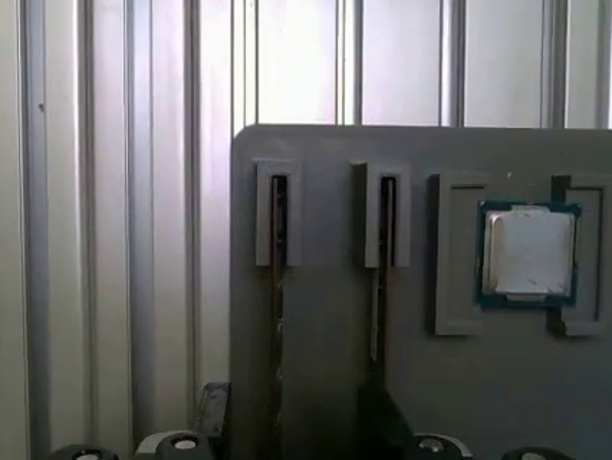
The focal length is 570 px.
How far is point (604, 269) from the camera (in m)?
0.20
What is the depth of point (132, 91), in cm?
21.2
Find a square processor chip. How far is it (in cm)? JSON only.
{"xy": [527, 240], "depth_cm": 19.7}
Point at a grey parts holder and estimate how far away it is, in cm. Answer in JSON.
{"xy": [572, 378], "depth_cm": 21.3}
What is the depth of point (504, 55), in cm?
21.3
